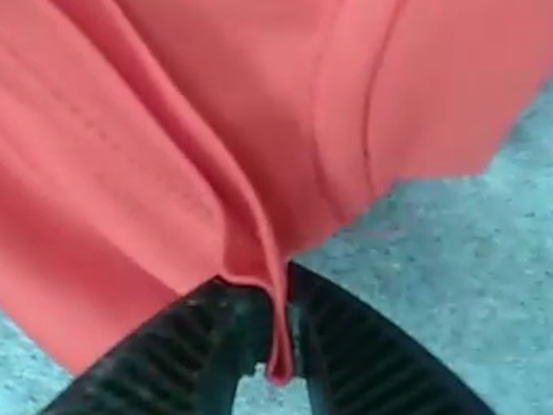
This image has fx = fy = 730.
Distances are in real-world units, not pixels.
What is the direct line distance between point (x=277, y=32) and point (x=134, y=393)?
5.8 cm
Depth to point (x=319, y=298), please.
12.1 cm
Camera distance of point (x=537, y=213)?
12.3 cm
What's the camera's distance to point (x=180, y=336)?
11.0 cm
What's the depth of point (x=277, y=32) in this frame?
11.5 cm
